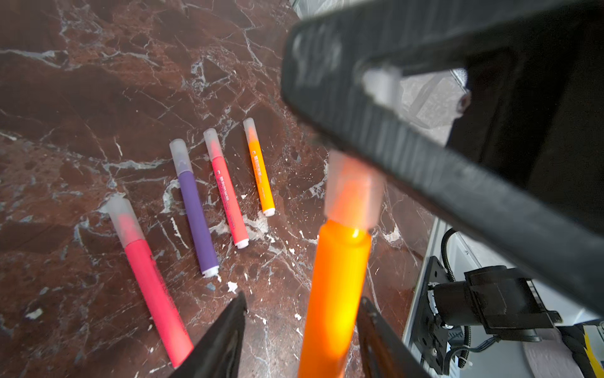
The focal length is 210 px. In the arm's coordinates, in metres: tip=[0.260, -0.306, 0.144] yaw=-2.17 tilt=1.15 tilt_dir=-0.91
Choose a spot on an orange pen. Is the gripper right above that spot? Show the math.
Orange pen: at (337, 295)
Spot straight below the gripper: (299, 310)
Offset right in the image ≈ -0.014 m, after correcting for the viewing angle (in raw pixels, the point is right of the landing spot)
Offset up in the image ≈ 0.000 m
Image right, in the arm's axes = (cos(yaw), sin(yaw)) = (cos(-2.17), sin(-2.17)) = (-0.564, -0.826)
Image up, in the arm's axes = (-sin(yaw), cos(yaw)) = (0.826, -0.564)
Move = offset right × image right + offset up × image up = -0.014 × (-0.564, -0.826) + 0.000 × (0.826, -0.564) = (0.008, 0.012) m
New position = tip + move = (0.260, -0.306) + (0.008, 0.012) = (0.268, -0.294) m
Distance to move = √(0.008² + 0.012²) = 0.014 m
Lined up (within 0.02 m)? 0.014 < 0.02, so yes
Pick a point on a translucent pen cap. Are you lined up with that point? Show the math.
Translucent pen cap: at (354, 192)
Spot straight below the gripper: (299, 310)
Offset right in the image ≈ -0.023 m, after correcting for the viewing angle (in raw pixels, the point is right of the landing spot)
Offset up in the image ≈ 0.018 m
Image right, in the arm's axes = (cos(yaw), sin(yaw)) = (cos(-2.17), sin(-2.17)) = (-0.564, -0.826)
Image up, in the arm's axes = (-sin(yaw), cos(yaw)) = (0.826, -0.564)
Move = offset right × image right + offset up × image up = -0.023 × (-0.564, -0.826) + 0.018 × (0.826, -0.564) = (0.028, 0.009) m
New position = tip + move = (0.260, -0.306) + (0.028, 0.009) = (0.288, -0.297) m
Distance to move = √(0.028² + 0.009²) = 0.029 m
Lined up (within 0.02 m)? 0.029 ≥ 0.02, so no
